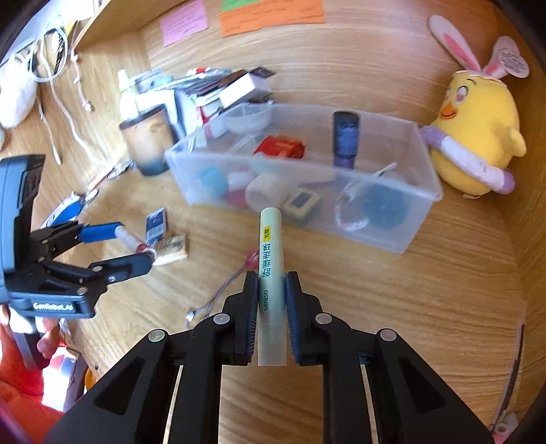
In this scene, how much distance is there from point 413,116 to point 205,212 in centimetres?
37.4

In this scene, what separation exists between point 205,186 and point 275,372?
191mm

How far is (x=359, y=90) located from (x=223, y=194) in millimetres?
297

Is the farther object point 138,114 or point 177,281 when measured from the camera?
point 138,114

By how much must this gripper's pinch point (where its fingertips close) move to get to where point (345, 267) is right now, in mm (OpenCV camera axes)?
(63, -2, 39)

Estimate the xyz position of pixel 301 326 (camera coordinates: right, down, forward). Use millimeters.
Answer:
(13, 39, 75)

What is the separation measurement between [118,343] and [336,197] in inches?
9.25

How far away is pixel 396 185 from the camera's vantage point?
0.395 feet

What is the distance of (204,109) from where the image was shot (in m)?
0.34

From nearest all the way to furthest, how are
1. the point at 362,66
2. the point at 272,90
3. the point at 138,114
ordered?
1. the point at 362,66
2. the point at 138,114
3. the point at 272,90

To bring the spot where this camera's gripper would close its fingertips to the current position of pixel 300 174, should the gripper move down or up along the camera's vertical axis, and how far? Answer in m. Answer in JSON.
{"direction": "up", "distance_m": 0.076}

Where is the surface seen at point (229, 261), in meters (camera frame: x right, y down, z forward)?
(-0.037, 0.032, 0.190)

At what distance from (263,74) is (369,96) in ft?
0.65

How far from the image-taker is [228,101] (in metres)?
0.33

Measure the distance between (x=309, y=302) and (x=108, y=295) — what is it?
0.22 metres

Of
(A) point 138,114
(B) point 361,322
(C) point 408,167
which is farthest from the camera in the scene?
(A) point 138,114

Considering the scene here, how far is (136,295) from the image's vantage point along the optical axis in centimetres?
17.4

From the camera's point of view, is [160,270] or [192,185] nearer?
[160,270]

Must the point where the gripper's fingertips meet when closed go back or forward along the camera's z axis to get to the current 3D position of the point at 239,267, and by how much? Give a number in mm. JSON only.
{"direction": "forward", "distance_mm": 55}

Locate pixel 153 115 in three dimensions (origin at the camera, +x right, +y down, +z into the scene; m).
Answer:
(-0.186, -0.178, 0.267)

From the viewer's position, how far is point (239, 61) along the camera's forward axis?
0.33 m

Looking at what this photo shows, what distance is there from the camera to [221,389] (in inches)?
4.41

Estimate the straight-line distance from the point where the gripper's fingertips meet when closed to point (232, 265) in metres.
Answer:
0.07

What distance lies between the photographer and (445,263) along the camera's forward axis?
0.481 ft

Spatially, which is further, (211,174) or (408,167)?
(408,167)

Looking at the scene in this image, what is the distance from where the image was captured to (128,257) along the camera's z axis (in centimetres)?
13.5

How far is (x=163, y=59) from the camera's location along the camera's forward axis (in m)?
0.37
